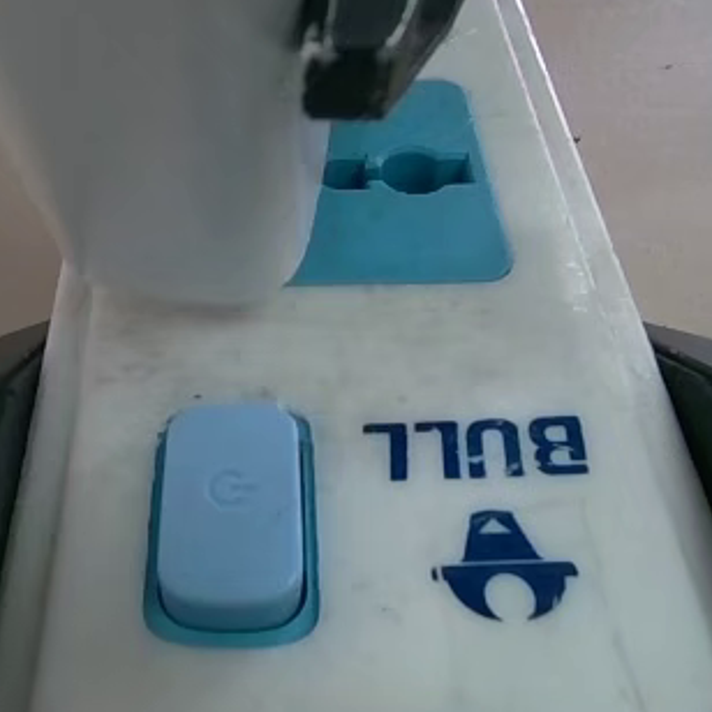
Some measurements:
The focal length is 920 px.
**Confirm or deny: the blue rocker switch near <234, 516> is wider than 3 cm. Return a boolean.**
False

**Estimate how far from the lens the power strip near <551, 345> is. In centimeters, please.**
Roughly 8.8 cm

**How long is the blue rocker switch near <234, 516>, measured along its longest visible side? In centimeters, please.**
Roughly 1.9 cm

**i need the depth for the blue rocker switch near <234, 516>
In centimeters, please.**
Roughly 7.4 cm

